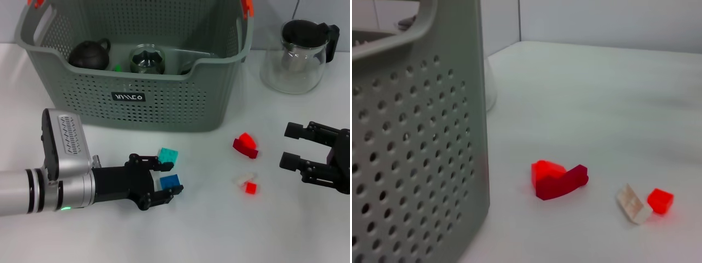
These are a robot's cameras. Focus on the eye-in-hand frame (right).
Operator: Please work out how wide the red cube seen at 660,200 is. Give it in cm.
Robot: 1.9 centimeters
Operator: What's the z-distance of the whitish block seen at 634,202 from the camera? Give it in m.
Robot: 0.293 meters
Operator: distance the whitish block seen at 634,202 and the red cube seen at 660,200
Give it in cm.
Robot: 2.1 centimeters
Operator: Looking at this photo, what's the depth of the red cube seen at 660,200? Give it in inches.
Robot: 11.6 inches
